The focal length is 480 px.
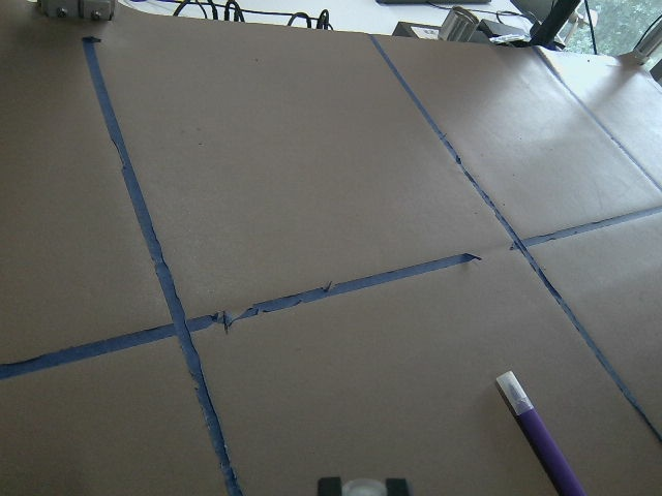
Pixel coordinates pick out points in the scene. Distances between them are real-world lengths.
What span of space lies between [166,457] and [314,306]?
0.531 feet

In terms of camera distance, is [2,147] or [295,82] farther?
[295,82]

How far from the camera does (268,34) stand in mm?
627

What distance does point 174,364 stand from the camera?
338 millimetres

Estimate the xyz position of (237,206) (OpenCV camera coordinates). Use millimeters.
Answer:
(-86, -41, 442)

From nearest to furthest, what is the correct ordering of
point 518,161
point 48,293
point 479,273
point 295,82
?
1. point 48,293
2. point 479,273
3. point 295,82
4. point 518,161

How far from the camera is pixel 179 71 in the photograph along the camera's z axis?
52.1cm

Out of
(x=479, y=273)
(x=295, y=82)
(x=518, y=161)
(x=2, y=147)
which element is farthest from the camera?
(x=518, y=161)

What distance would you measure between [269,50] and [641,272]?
1.822 ft

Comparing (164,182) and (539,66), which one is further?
(539,66)

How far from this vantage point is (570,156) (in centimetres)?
73.4

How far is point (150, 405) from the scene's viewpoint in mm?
317

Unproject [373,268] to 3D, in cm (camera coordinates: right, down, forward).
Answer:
(4.0, 1.7, 45.8)

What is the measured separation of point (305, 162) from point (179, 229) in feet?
0.539

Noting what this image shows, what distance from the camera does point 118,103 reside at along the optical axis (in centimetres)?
46.2

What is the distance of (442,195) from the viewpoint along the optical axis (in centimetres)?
56.2

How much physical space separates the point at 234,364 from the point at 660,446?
1.352 ft

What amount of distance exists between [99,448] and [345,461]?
0.162 metres

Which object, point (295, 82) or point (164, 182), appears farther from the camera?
point (295, 82)

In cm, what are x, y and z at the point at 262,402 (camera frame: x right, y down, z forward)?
(-5.0, 10.9, 34.4)

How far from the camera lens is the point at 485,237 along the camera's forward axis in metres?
0.546

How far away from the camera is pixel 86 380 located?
312 millimetres

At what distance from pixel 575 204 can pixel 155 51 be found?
564 mm
